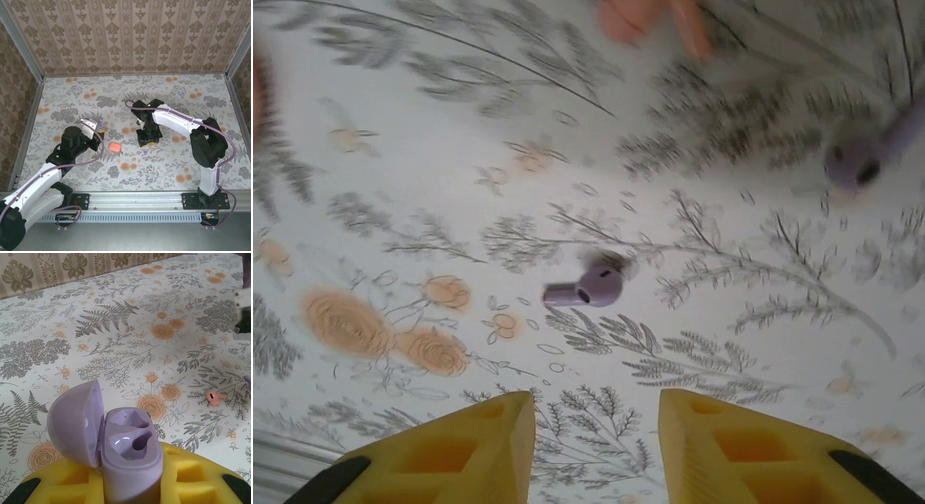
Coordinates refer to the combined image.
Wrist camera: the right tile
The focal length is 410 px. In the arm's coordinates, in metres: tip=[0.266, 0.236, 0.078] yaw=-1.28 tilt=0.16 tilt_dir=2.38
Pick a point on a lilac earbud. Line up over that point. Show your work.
Lilac earbud: pixel (589, 287)
Where the gripper would land: (616, 274)
Gap right in the picture ≈ -0.009 m
Gap up in the picture ≈ -0.002 m
Picture right, in the arm's axes = (cos(yaw), sin(yaw)) = (cos(-1.28), sin(-1.28)) = (0.287, -0.958)
Picture up, in the arm's axes = (-sin(yaw), cos(yaw)) = (0.958, 0.287)
Move = gap right × picture right + gap up × picture up = -0.009 × (0.287, -0.958) + (-0.002) × (0.958, 0.287) = (-0.004, 0.008) m
Target = tip + move = (0.266, 0.236) + (-0.004, 0.008) = (0.262, 0.244) m
Length of the move = √((-0.004)² + 0.008²) = 0.009 m
Lined up before moving (within 0.02 m)? 0.009 < 0.02, so yes
